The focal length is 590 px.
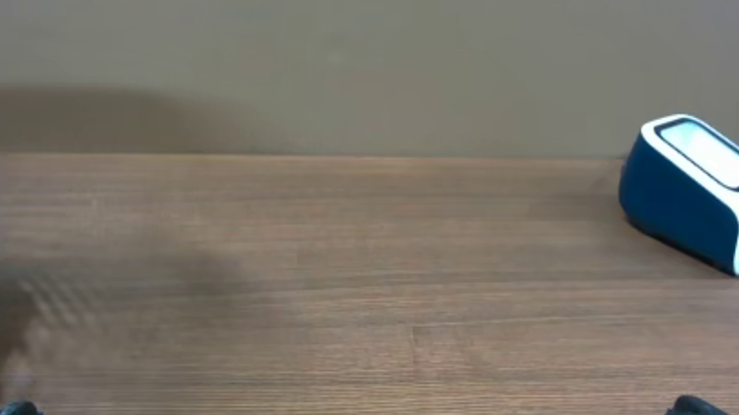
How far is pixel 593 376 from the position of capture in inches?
14.01

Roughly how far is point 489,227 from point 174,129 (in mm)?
340

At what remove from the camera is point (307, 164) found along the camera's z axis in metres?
0.61

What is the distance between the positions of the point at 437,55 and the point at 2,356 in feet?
1.49

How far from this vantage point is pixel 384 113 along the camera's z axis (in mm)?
623

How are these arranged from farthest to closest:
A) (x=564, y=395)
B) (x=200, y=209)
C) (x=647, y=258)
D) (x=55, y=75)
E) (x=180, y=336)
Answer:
1. (x=55, y=75)
2. (x=200, y=209)
3. (x=647, y=258)
4. (x=180, y=336)
5. (x=564, y=395)

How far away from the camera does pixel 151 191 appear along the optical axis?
53.6 cm

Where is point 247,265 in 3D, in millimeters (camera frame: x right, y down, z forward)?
(-92, 44, 440)

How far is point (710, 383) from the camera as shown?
1.167ft

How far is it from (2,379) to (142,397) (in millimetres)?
83

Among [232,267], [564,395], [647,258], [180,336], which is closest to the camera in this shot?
[564,395]

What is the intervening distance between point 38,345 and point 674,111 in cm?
63.7

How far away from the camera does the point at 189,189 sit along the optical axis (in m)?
0.54

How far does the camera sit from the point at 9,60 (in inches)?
22.38

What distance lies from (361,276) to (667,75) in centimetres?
41.5

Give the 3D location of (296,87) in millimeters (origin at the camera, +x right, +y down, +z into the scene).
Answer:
(-75, -122, 603)

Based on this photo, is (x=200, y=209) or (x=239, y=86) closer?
(x=200, y=209)

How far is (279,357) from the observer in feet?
1.16

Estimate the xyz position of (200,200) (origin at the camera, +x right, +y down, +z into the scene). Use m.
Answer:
(-0.153, -0.006, 0.527)

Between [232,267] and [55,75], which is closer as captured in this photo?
[232,267]

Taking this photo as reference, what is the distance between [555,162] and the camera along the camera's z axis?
0.64 m

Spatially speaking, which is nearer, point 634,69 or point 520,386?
point 520,386

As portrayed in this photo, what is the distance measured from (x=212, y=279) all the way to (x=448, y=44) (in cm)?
33.5
